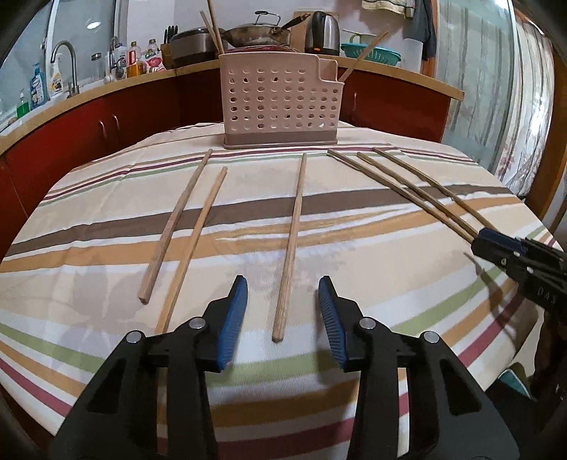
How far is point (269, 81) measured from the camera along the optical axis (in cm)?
24.9

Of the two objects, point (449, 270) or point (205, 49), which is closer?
point (449, 270)

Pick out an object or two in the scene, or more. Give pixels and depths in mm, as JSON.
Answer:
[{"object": "striped tablecloth", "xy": [106, 199], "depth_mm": 206}, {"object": "pink perforated utensil holder", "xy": [279, 102], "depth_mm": 272}]

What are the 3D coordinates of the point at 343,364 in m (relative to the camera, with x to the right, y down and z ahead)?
(0.021, 0.048, 0.065)

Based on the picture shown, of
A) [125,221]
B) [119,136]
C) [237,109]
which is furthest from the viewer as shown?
[119,136]

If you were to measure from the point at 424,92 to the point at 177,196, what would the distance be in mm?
757

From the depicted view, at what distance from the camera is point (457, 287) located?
0.13 metres

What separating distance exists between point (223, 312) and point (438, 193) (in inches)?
11.15

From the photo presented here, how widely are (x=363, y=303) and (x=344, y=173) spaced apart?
172 mm

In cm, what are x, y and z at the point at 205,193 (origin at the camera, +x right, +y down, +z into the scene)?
(-8.1, -3.7, 21.2)

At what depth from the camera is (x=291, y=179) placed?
0.23 meters

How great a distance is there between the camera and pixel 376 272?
5.59 inches

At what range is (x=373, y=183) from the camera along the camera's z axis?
9.40 inches

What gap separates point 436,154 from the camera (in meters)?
0.37

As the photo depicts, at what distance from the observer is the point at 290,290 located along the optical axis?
0.13 metres

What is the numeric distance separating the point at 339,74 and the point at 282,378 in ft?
2.50

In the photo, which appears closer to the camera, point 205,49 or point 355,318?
point 355,318

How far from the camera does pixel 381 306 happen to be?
121mm
